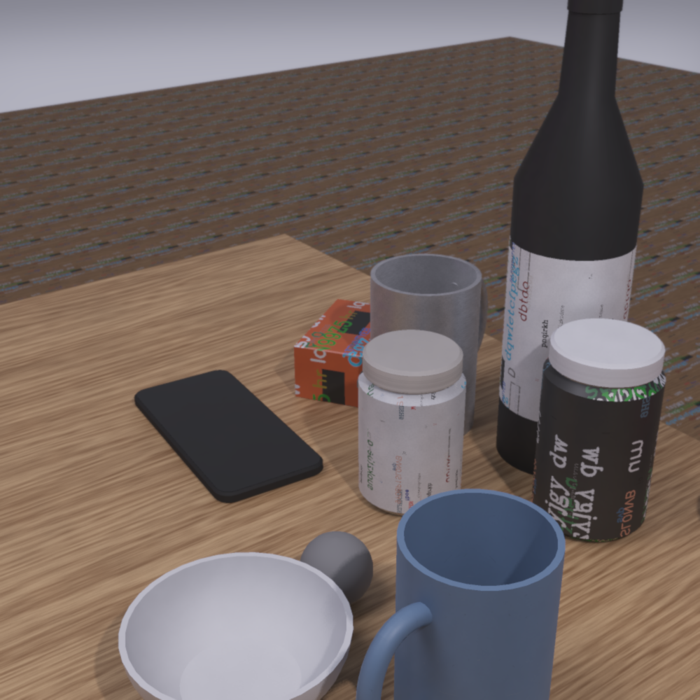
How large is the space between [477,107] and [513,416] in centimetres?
443.8

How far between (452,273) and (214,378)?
0.196 meters

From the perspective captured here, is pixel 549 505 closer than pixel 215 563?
No

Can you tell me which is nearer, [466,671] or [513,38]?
[466,671]

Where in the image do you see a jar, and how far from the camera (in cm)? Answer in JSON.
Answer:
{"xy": [410, 418], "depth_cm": 59.2}

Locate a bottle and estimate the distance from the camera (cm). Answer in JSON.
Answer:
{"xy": [568, 222], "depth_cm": 58.9}

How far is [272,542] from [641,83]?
5.215 m

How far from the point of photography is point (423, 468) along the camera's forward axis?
23.90 inches

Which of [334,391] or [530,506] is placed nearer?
[530,506]

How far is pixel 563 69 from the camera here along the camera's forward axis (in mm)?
583

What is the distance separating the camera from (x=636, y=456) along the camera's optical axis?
57.6 centimetres

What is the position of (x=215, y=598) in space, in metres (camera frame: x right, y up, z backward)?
(-0.069, -0.128, -0.533)

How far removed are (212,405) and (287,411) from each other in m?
0.054

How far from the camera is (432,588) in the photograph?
41.4cm

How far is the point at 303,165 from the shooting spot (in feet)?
13.319

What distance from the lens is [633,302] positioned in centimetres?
285.4

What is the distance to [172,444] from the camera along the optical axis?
69.4 centimetres

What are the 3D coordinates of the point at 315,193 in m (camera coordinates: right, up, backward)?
(-0.125, 0.566, -3.741)

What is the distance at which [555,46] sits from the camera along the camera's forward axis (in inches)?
248.21
